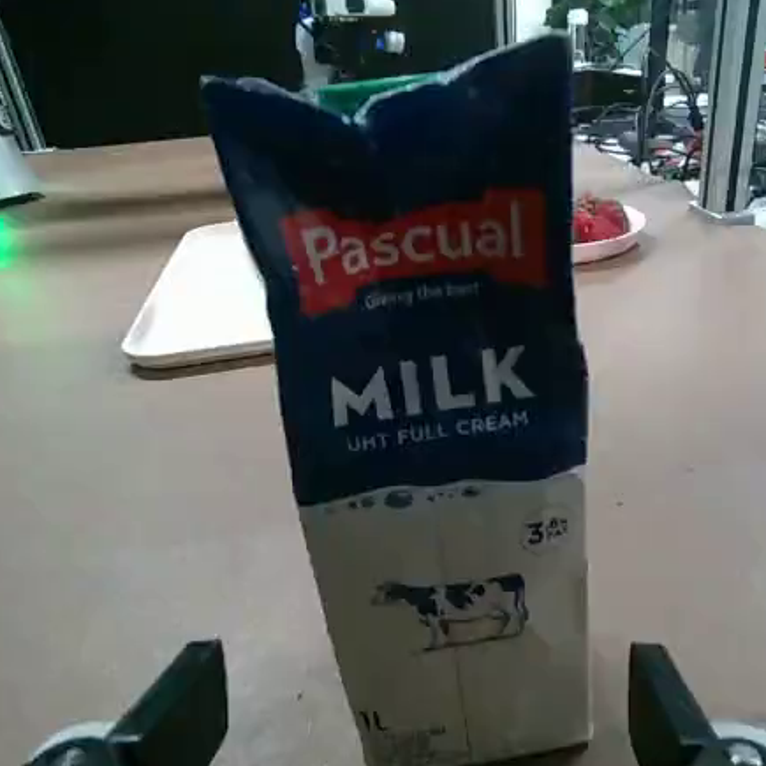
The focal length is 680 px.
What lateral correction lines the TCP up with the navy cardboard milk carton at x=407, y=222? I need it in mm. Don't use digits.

left four millimetres

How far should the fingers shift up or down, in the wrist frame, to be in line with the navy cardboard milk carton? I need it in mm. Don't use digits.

up ninety-three millimetres

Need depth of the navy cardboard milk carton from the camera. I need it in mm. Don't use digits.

one hundred thirty-one millimetres

